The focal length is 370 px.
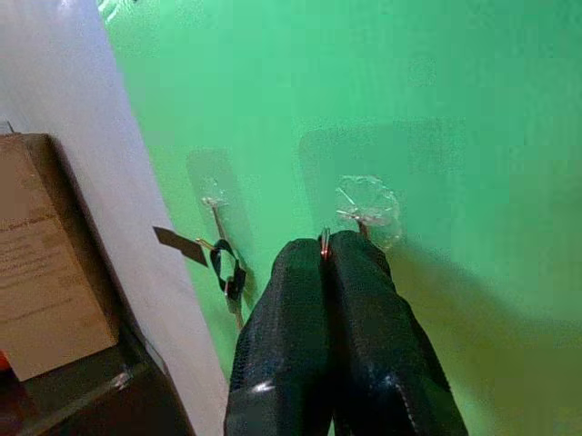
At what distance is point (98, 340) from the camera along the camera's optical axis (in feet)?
2.21

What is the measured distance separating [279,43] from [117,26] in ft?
0.53

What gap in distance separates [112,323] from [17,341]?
0.15m

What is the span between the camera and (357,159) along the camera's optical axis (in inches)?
4.34

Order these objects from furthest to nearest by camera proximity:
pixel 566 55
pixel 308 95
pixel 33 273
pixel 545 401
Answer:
pixel 33 273
pixel 308 95
pixel 545 401
pixel 566 55

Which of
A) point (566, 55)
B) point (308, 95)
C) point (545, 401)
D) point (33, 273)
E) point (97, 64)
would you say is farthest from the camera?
point (33, 273)

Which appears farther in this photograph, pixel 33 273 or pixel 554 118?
pixel 33 273

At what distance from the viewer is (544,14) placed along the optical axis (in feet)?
0.21

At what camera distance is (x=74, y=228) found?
2.159 feet

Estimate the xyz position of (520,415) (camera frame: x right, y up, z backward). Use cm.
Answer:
(6.3, -5.5, -9.7)

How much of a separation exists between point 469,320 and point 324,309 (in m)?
0.05

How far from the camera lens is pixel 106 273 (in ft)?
2.40

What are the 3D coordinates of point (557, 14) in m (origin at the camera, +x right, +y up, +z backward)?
(0.047, 0.035, -0.063)

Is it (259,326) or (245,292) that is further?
(245,292)

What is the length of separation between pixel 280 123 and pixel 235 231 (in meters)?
0.08

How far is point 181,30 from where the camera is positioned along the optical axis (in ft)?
0.54

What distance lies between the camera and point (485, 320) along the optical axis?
0.10 meters

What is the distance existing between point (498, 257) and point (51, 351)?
2.566 ft

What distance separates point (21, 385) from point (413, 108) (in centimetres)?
84.8

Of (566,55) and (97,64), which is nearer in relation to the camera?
(566,55)

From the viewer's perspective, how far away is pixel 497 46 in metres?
0.07

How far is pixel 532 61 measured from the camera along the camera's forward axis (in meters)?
0.07

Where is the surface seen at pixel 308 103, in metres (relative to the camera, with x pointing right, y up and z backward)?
(0.006, 0.035, -0.117)
